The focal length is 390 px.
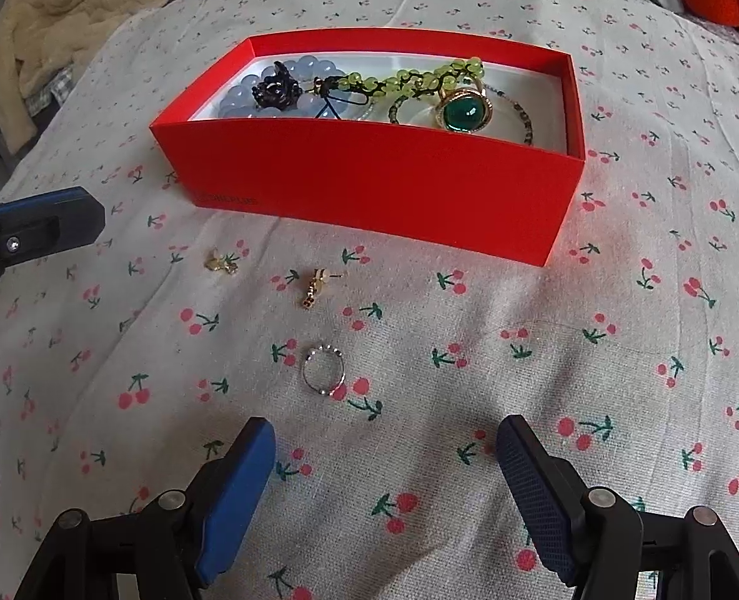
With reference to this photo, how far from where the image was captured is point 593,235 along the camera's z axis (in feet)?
0.481

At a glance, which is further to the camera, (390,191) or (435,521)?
(390,191)

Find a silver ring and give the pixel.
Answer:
[325,371]

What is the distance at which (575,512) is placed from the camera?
0.206 ft

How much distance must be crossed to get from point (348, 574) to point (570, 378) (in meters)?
0.094

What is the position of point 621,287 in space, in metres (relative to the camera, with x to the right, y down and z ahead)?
(0.099, -0.006, 0.129)

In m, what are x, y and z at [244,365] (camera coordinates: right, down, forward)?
(-0.047, 0.024, 0.138)

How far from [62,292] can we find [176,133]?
11.8cm

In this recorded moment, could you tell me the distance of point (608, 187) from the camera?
16.0cm

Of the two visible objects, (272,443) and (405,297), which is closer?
(272,443)

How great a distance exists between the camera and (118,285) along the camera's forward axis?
16.5 centimetres

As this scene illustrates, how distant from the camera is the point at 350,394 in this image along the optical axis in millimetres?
126

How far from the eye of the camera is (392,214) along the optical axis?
5.88 inches

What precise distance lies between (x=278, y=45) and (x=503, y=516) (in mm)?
245

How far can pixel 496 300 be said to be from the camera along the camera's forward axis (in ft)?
0.448

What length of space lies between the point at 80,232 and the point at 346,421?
0.119 meters

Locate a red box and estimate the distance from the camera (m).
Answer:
(386, 190), 0.139 m

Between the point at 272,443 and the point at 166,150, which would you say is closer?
the point at 272,443

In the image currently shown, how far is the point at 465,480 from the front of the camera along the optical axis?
4.11 inches

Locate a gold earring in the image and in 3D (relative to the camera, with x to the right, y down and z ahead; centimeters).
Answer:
(314,286), at (-2.1, -0.5, 14.9)

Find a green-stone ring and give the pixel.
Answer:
(464, 112)
